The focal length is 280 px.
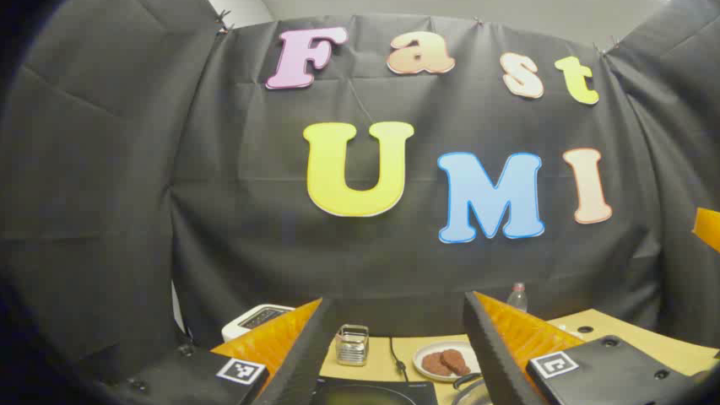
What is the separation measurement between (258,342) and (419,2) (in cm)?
265.3

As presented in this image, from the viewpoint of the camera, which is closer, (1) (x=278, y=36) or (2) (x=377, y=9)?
(1) (x=278, y=36)

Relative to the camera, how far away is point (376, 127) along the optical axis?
845mm

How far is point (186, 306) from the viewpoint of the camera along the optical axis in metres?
0.803

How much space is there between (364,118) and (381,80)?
185mm

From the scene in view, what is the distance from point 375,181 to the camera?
0.839m

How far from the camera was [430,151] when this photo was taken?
0.826 meters

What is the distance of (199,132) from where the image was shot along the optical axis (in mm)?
861

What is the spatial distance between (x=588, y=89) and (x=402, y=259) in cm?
116.7

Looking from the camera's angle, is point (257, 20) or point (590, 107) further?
point (257, 20)

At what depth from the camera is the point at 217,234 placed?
2.701 ft

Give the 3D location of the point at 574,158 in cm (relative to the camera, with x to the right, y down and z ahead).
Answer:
(77.7, -17.0, 74.3)

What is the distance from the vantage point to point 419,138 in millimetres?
836

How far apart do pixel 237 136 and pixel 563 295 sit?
132.9 cm

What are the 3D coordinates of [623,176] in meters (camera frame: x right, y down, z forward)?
(1.034, -0.088, 0.679)

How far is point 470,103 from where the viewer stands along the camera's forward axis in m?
0.832
